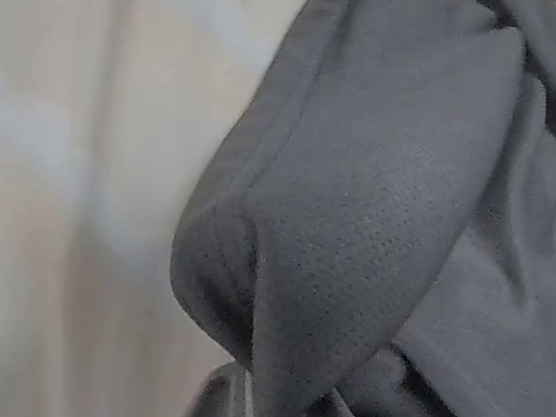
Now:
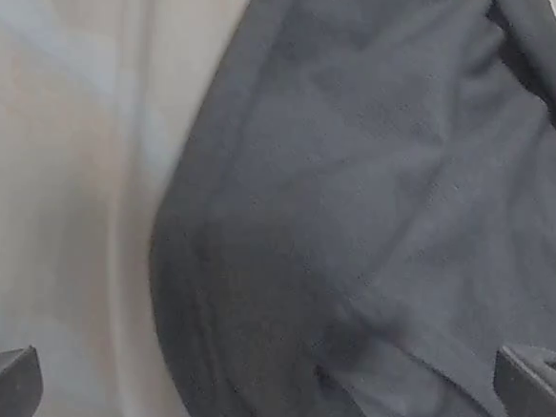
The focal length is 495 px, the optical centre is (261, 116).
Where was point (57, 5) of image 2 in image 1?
[5, 68]
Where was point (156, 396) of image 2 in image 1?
out of view
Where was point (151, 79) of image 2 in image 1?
[110, 156]
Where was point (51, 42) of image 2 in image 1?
out of view
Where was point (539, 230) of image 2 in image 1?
out of view
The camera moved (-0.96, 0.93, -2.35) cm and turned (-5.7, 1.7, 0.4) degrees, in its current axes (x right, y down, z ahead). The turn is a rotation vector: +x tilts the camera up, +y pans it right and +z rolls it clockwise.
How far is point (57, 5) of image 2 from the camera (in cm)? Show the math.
In image 1: (5, 68)
Lens distortion: too large to triangulate
Depth ≈ 14.0 cm
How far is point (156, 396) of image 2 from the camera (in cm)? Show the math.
In image 1: out of view, so can't triangulate
Depth ≈ 12.3 cm
